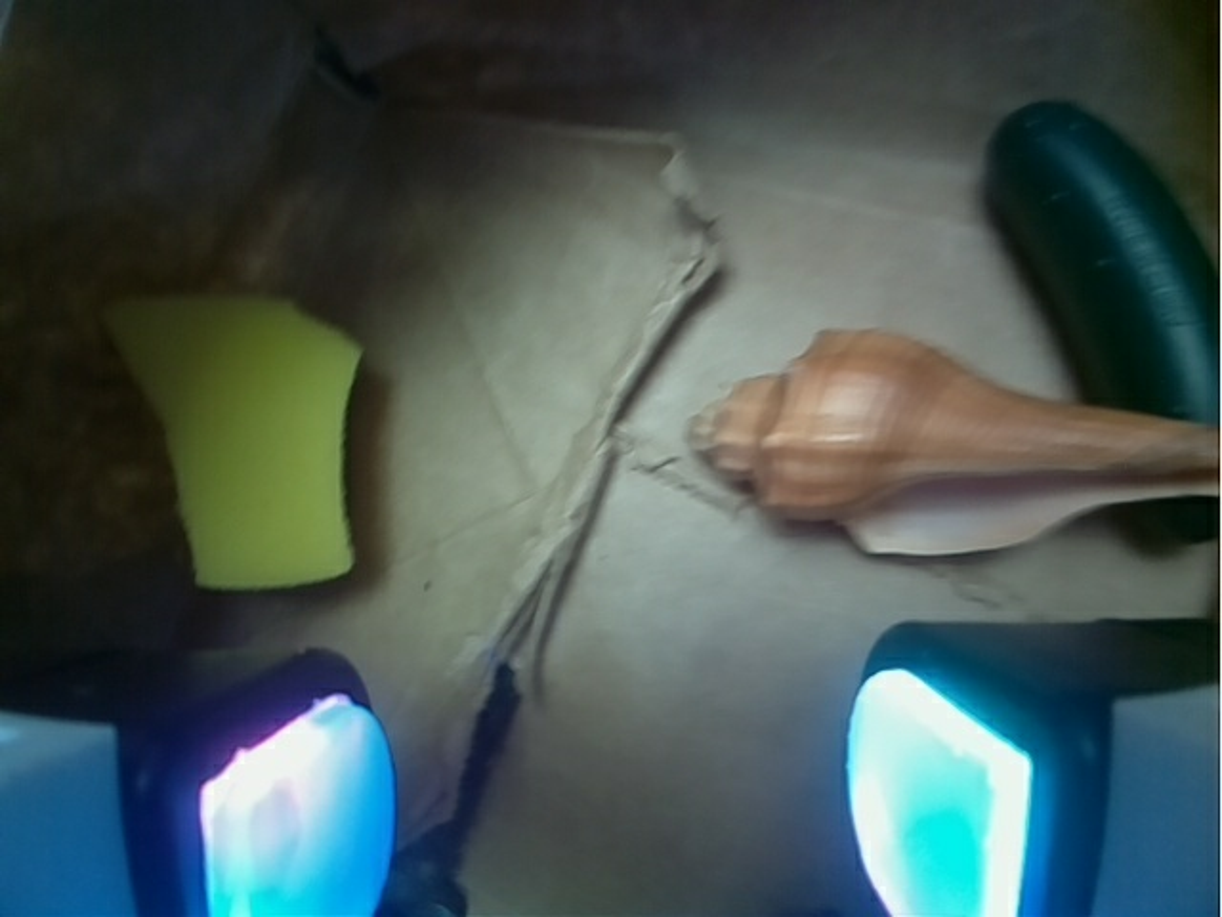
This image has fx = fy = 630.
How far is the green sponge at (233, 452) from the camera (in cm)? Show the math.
Actual size ≈ 5.4 cm
Edge pixels: (233, 297), (233, 589)
Size in the image = 589 − 297 = 292 px
Distance = focal length × actual size / size in the image = 630 × 5.4 / 292 = 11.7 cm
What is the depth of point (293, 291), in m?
0.146
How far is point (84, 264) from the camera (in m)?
0.122
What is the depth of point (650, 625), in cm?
11.7
